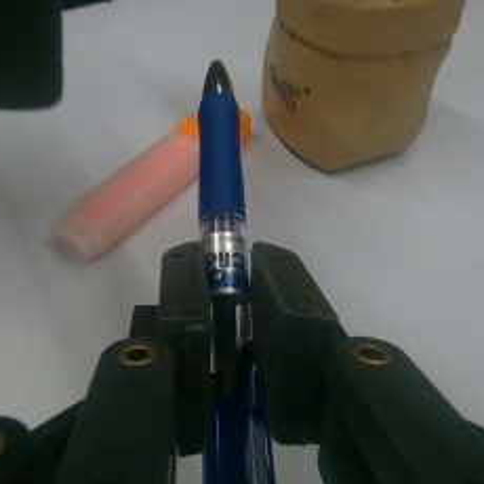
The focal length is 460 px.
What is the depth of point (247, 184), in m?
0.222
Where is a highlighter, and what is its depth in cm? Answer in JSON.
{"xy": [131, 194], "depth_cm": 20.3}
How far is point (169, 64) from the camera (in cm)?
30.8
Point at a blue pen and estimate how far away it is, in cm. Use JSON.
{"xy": [236, 440], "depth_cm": 8.1}
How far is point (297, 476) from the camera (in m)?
0.133
